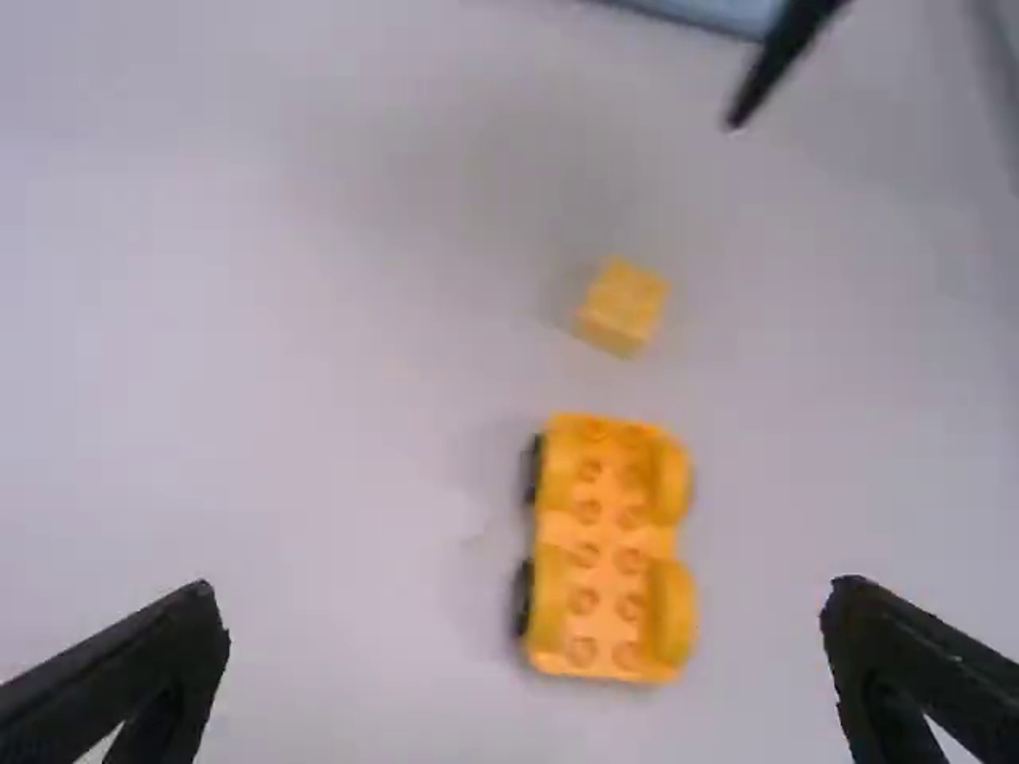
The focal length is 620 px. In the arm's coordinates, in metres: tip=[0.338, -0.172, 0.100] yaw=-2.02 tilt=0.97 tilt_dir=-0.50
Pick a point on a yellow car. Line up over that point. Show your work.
Yellow car: pixel (607, 597)
Spot straight below the gripper: (495, 683)
Offset right in the picture: about 0.038 m
Offset up in the picture: about 0.025 m
Picture right, in the arm's axes = (cos(yaw), sin(yaw)) = (cos(-2.02), sin(-2.02)) = (-0.434, -0.901)
Picture up, in the arm's axes = (-sin(yaw), cos(yaw)) = (0.901, -0.434)
Move = offset right * picture right + offset up * picture up = 0.038 * (-0.434, -0.901) + 0.025 * (0.901, -0.434) = (0.006, -0.045) m
Goal = tip + move = (0.338, -0.172) + (0.006, -0.045) = (0.344, -0.217) m
Length of the move = sqrt(0.006^2 + (-0.045)^2) = 0.045 m
Lined up already (within 0.02 m)? 0.045 >= 0.02, so no
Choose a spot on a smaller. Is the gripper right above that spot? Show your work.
Smaller: pixel (621, 311)
Spot straight below the gripper: (495, 683)
Offset right in the picture: about 0.054 m
Offset up in the picture: about 0.149 m
Picture right, in the arm's axes = (cos(yaw), sin(yaw)) = (cos(-2.02), sin(-2.02)) = (-0.434, -0.901)
Picture up, in the arm's axes = (-sin(yaw), cos(yaw)) = (0.901, -0.434)
Move = offset right * picture right + offset up * picture up = 0.054 * (-0.434, -0.901) + 0.149 * (0.901, -0.434) = (0.111, -0.113) m
Goal = tip + move = (0.338, -0.172) + (0.111, -0.113) = (0.449, -0.285) m
Length of the move = sqrt(0.111^2 + (-0.113)^2) = 0.158 m
Lined up (within 0.02 m)? 0.158 >= 0.02, so no
